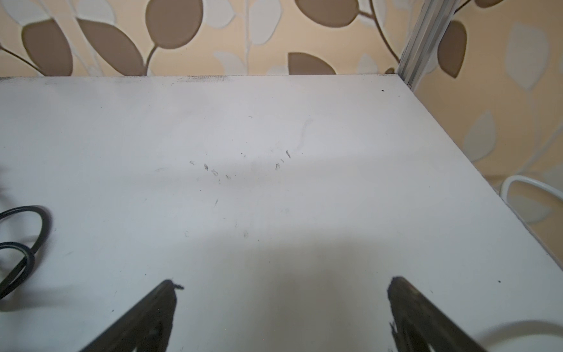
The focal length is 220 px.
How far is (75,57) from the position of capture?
1.182 ft

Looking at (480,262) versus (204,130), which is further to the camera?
(204,130)

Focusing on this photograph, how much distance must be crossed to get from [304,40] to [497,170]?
1.142 ft

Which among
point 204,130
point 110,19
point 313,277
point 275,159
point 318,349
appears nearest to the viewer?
point 318,349

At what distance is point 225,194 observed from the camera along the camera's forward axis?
0.230 meters

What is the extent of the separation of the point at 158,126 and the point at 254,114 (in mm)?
136

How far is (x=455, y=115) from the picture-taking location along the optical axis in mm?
326

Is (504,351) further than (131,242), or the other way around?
(131,242)

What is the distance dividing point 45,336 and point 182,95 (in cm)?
31.0

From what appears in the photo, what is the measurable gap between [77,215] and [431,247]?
1.103ft

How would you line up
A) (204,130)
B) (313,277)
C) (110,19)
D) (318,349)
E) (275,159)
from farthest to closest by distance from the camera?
(110,19) > (204,130) > (275,159) > (313,277) > (318,349)

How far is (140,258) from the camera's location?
0.186m

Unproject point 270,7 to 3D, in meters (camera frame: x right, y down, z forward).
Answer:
(-0.020, -0.267, 0.359)

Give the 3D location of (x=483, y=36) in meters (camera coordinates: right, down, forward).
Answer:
(0.267, -0.173, 0.284)

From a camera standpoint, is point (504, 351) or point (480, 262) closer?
point (504, 351)

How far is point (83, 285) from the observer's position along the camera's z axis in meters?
0.171

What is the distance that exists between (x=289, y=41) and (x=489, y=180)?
0.368 m

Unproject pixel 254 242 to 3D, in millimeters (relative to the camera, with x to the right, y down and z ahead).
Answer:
(-24, 56, 199)

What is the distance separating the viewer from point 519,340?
0.514 ft

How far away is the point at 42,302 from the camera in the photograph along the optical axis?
164 mm

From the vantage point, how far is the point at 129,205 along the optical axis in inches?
8.60

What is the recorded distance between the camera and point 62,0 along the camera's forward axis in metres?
0.314

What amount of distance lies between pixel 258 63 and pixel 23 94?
393mm
